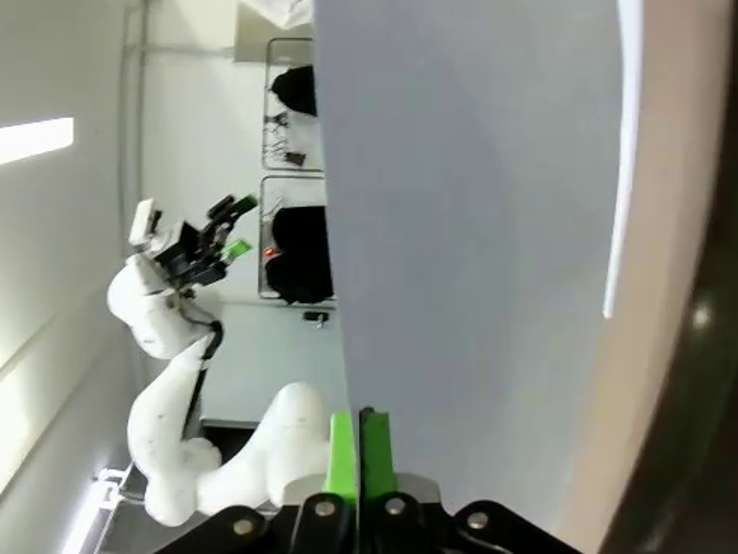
Question: How far does the spot at pixel [618, 382] lie from the point of view of this shot?
Answer: 31 centimeters

Question: The spot at pixel [199, 239] is how far from the camera?
Answer: 80 centimeters

Question: Compare the spot at pixel [237, 144] with the spot at pixel [14, 548]: which one is closer to the camera?
Answer: the spot at pixel [14, 548]

